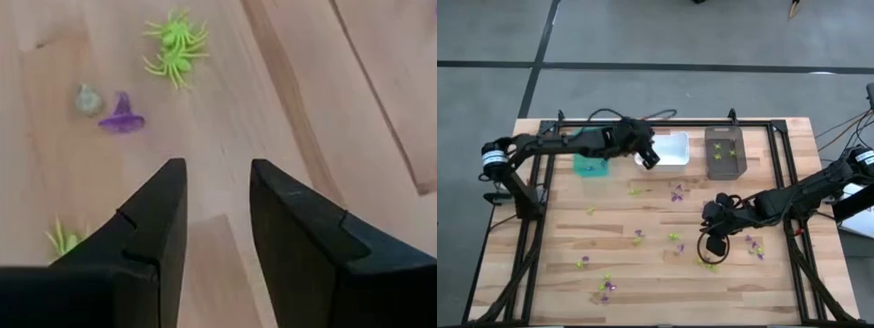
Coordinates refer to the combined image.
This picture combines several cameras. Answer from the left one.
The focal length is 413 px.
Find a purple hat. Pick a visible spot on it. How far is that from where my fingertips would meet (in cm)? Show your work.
Where the fingertips would meet: pixel (227, 182), depth ≈ 10.9 cm
Purple hat: pixel (122, 118), depth ≈ 21.9 cm
Ahead = object depth − fingertip depth = 21.9 − 10.9 = 11.0 cm
Right of the fingertips ≈ -4.5 cm
Down from the fingertips ≈ -1.5 cm
Total distance = √(ahead² + right² + down²) = √(11.0² + (-4.5)² + (-1.5)²) = 12.0 cm
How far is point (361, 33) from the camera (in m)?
0.210
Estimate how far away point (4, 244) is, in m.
0.214
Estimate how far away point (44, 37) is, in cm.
24.2
